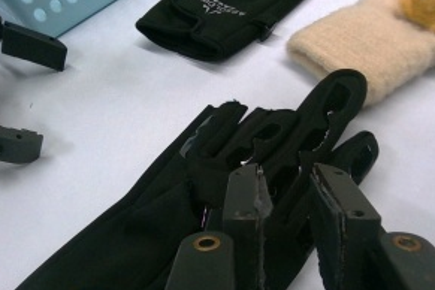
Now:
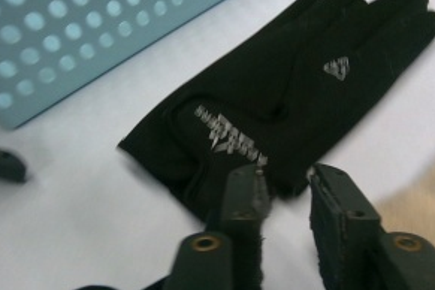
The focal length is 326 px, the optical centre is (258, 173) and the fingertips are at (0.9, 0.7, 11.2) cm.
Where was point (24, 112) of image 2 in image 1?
[55, 29]
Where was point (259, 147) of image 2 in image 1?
[239, 9]
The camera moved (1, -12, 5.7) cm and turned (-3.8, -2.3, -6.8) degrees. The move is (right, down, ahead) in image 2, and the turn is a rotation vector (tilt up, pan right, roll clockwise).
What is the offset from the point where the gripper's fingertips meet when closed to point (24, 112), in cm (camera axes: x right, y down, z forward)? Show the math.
Same point in image 1: (55, 29)
Lens distortion: small
Without the rotation = (55, 29) rotated by (3.8, 2.3, 6.8) degrees = (86, -17)
Parallax in y = -17 − 112 = -129 px
Pixels from centre = -17 − 173 = -190 px
Depth = (focal length × move down − pixels from centre × move ahead) ÷ parallax = (326 × (-12) − (-190) × 5.7) ÷ (-129) = (-3912 − (-1083)) ÷ (-129) = -2829 ÷ (-129) = 21.9 cm
Right of the camera = (x − centre x) × depth ÷ focal length = (24 − 258) × 21.9 ÷ 326 = -15.7 cm
Down from the camera = (y − centre y) × depth ÷ focal length = (112 − 173) × 21.9 ÷ 326 = -4.1 cm
Offset = (right, down, depth) − fingertips = (-15.7, -4.1, 21.9) − (0.9, 0.7, 11.2) = (-16.6, -4.8, 10.7) cm
Between the fingers? no
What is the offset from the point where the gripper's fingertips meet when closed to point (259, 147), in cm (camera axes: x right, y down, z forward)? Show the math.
Same point in image 1: (239, 9)
Lens distortion: small
Without the rotation = (239, 9) rotated by (3.8, 2.3, 6.8) degrees = (273, -19)
Parallax in y = -19 − 147 = -166 px
Pixels from centre = -19 − 173 = -192 px
Depth = (focal length × move down − pixels from centre × move ahead) ÷ parallax = (326 × (-12) − (-192) × 5.7) ÷ (-166) = (-3912 − (-1094.4)) ÷ (-166) = -2817.6 ÷ (-166) = 17.0 cm
Right of the camera = (x − centre x) × depth ÷ focal length = (259 − 258) × 17.0 ÷ 326 = 0.1 cm
Down from the camera = (y − centre y) × depth ÷ focal length = (147 − 173) × 17.0 ÷ 326 = -1.4 cm
Offset = (right, down, depth) − fingertips = (0.1, -1.4, 17.0) − (0.9, 0.7, 11.2) = (-0.8, -2.1, 5.8) cm
Between the fingers? no
